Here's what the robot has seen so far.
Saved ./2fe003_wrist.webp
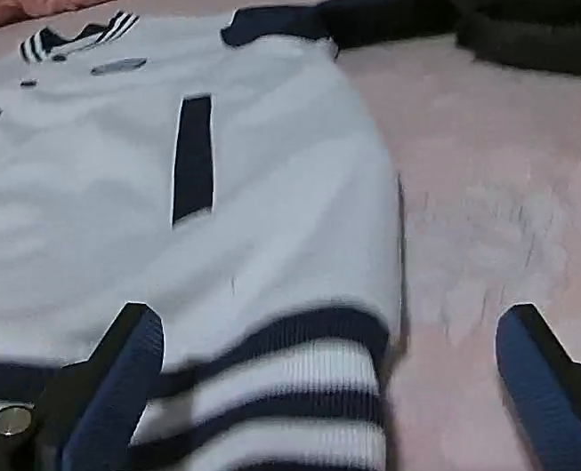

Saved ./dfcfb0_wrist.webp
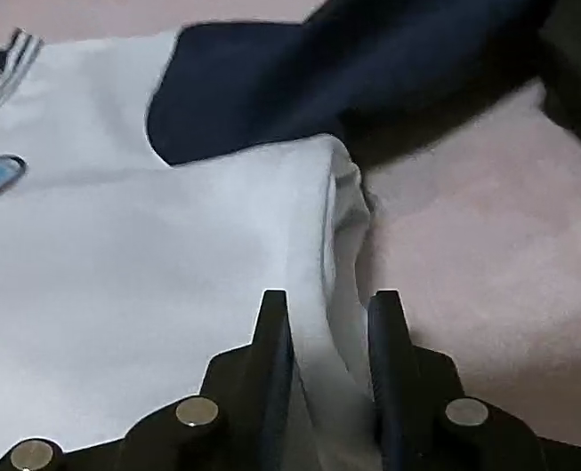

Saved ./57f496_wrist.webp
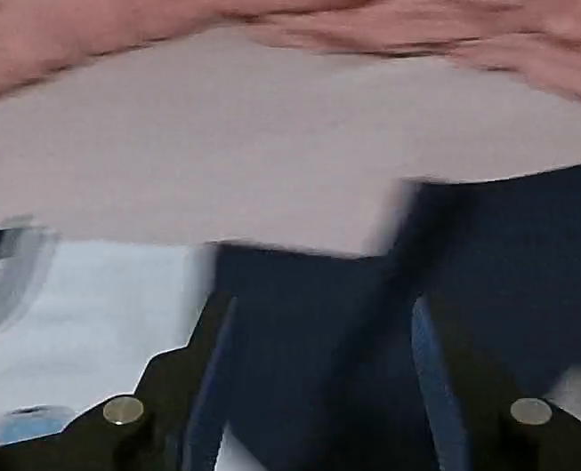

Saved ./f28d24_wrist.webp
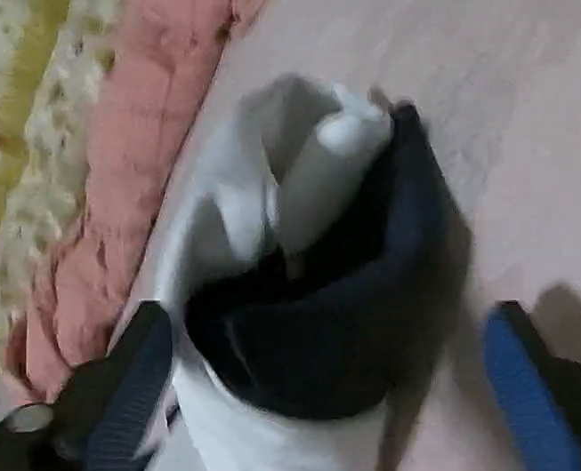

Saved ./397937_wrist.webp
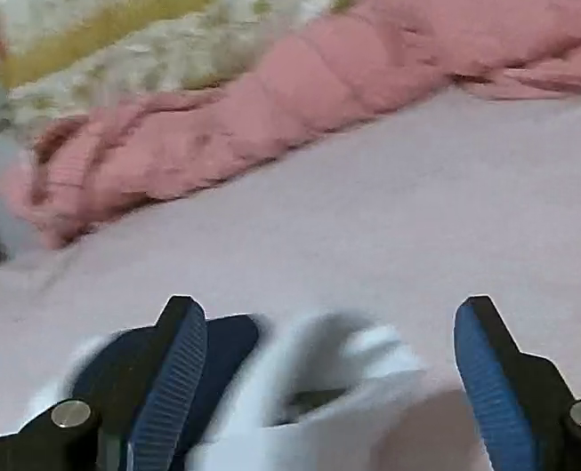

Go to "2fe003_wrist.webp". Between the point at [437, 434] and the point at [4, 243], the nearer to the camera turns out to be the point at [437, 434].
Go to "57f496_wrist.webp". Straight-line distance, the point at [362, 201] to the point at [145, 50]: 0.578 meters.
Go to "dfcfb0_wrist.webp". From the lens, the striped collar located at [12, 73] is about 0.420 meters away.
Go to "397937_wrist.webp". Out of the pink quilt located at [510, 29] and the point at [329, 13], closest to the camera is the pink quilt located at [510, 29].
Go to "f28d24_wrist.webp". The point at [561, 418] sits 0.075 meters from the camera.
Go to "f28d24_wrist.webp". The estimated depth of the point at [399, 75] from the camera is 0.261 meters.
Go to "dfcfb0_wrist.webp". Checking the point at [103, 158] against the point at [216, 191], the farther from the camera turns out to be the point at [103, 158].
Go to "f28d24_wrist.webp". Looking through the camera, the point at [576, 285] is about 0.120 meters away.
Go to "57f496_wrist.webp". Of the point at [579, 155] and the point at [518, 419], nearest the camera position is the point at [518, 419].
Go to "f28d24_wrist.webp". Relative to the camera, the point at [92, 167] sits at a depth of 1.026 meters.
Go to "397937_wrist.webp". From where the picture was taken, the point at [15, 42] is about 1.198 meters away.
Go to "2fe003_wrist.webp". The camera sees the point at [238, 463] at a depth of 0.109 meters.
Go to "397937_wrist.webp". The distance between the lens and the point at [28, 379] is 0.565 meters.
